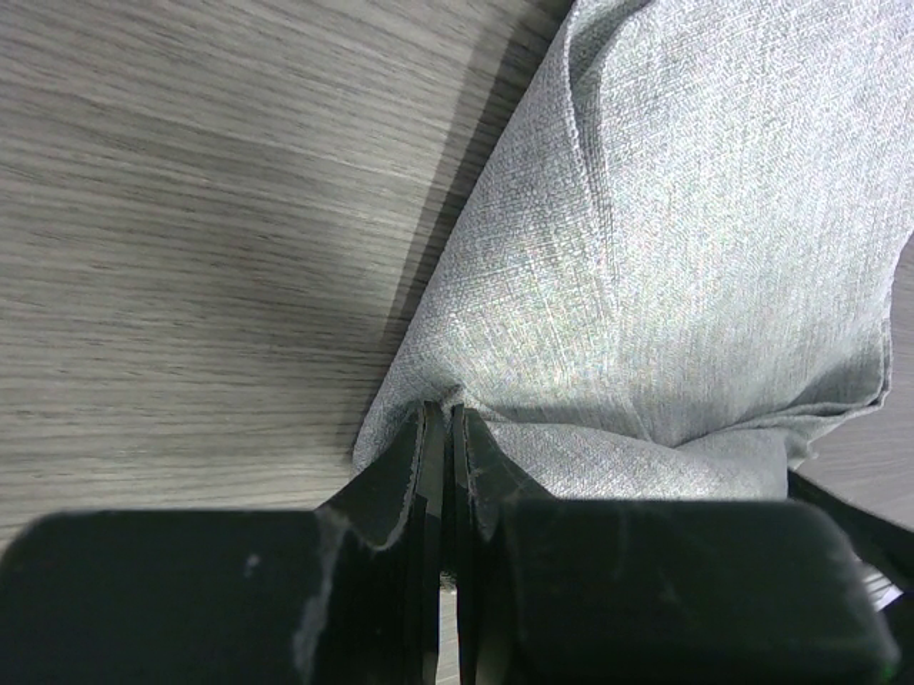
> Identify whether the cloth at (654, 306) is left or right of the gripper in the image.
right
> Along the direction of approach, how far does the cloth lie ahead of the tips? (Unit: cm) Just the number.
4.1
